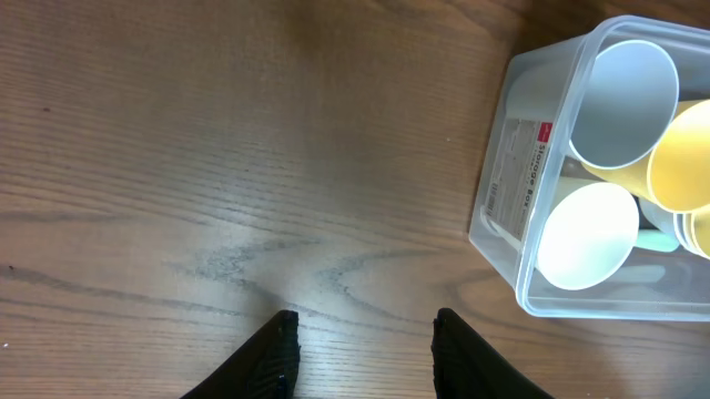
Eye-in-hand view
distance, fingertips to the container located at (657,289) - 44.4 centimetres.
left or right the white cup located at (629,100) - Right.
fingertips to the white cup located at (629,100) along approach axis - 17.4 centimetres.
gripper-frame up/down to the white cup located at (629,100) - Up 2.7 centimetres.
